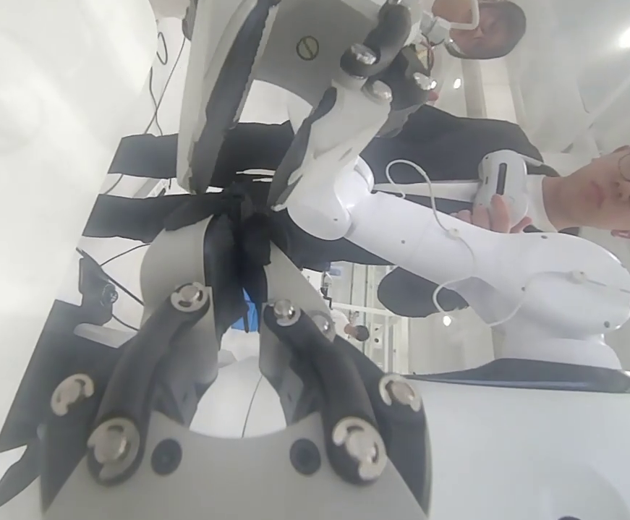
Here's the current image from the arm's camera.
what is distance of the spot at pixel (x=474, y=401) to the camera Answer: Roughly 36.6 centimetres
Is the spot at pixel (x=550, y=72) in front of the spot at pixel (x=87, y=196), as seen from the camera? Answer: Nope
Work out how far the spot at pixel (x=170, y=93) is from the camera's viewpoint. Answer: Roughly 164.0 centimetres
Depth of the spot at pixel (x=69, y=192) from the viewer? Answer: Roughly 30.2 centimetres
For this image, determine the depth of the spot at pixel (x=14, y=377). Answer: Roughly 27.4 centimetres
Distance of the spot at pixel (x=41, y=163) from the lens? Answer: Roughly 26.2 centimetres
